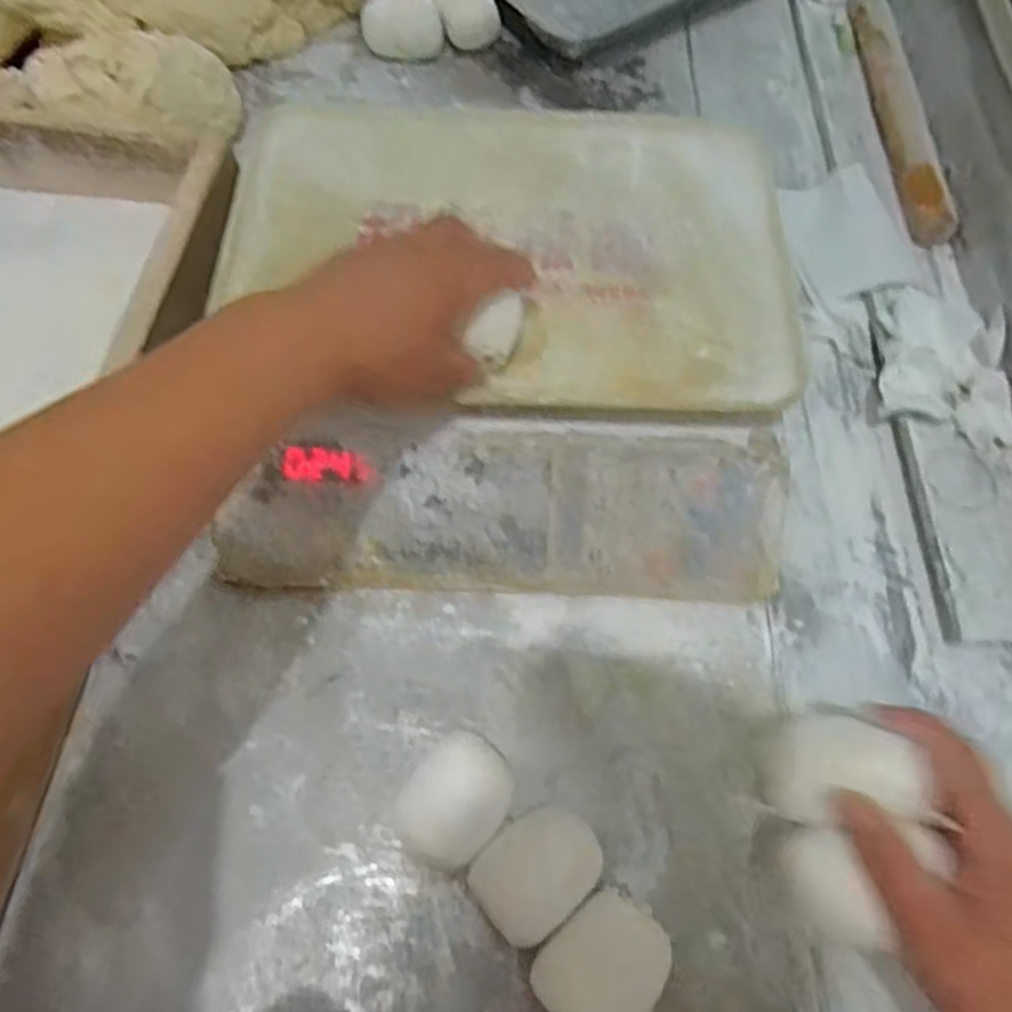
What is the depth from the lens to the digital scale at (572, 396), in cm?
52.5
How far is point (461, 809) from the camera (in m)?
0.40
